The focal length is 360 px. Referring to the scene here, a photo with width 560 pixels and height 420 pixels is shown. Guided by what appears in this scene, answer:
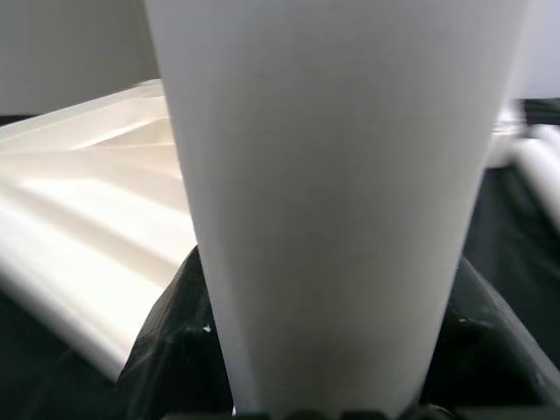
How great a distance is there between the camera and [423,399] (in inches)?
2.41

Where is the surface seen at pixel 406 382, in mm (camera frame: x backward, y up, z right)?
(-58, -28, 20)

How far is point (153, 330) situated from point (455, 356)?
4.9 cm

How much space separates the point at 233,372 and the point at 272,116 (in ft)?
0.140

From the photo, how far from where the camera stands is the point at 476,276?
6.3 cm

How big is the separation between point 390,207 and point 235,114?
1.04 inches

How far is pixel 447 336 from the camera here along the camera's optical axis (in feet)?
0.188

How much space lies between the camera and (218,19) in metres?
0.044

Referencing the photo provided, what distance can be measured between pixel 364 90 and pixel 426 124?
0.010m

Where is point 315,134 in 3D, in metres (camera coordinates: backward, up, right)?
(-0.048, 0.010, 0.005)

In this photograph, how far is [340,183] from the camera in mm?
51

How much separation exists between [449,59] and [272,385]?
55mm

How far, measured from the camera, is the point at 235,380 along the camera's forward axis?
0.061 meters

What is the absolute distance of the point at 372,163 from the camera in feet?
0.163

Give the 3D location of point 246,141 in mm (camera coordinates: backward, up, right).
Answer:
(-50, 10, -5)

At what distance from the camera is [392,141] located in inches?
1.91

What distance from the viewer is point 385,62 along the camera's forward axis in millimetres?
44
